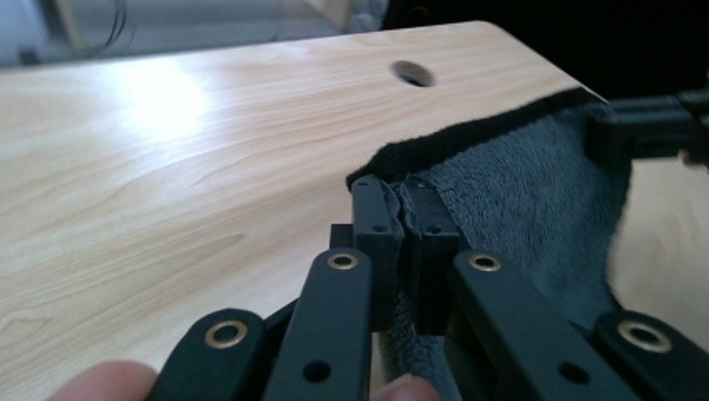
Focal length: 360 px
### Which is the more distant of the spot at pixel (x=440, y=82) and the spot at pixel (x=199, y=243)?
the spot at pixel (x=440, y=82)

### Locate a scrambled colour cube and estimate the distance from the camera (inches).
scrambled colour cube not found

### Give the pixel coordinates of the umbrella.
umbrella not found

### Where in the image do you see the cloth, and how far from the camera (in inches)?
(x=517, y=192), 6.8 in

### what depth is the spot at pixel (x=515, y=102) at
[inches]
16.6 in

